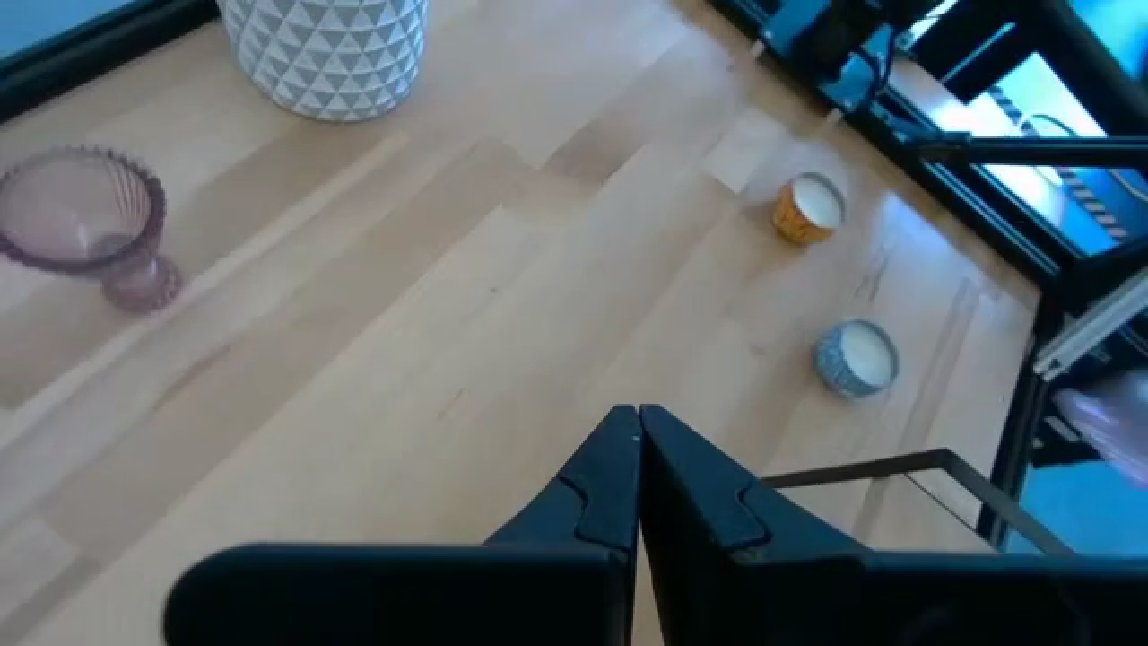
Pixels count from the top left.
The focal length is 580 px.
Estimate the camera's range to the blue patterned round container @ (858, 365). 45.6 cm
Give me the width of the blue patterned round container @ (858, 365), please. 6.0 cm
